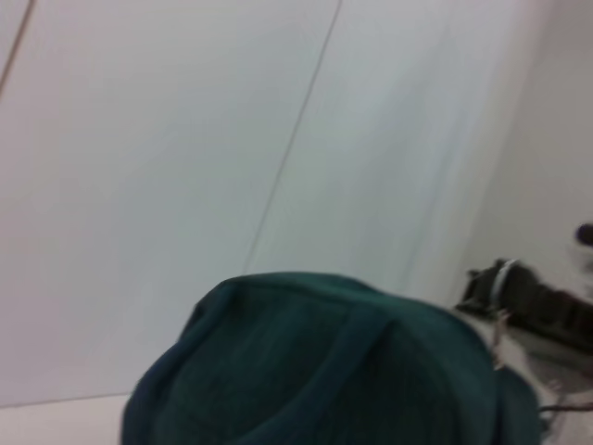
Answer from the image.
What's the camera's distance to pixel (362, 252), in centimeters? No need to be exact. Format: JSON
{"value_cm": 104}

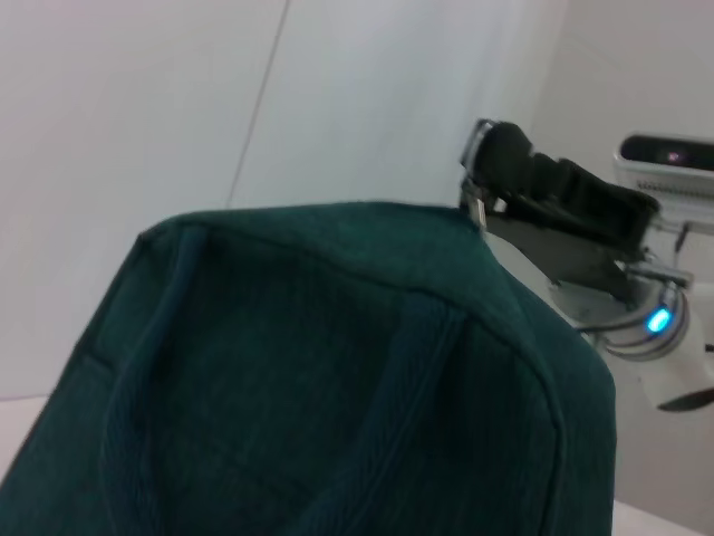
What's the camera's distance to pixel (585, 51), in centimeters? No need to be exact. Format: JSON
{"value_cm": 164}

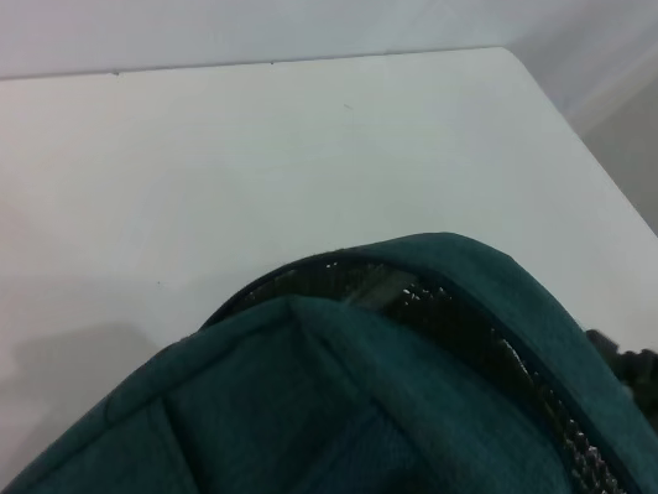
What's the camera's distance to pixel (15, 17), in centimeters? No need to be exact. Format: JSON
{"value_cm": 37}

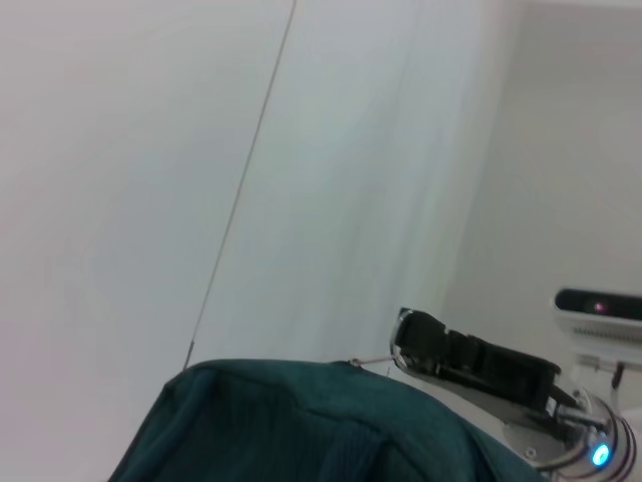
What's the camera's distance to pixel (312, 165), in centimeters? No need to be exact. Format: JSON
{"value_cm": 82}

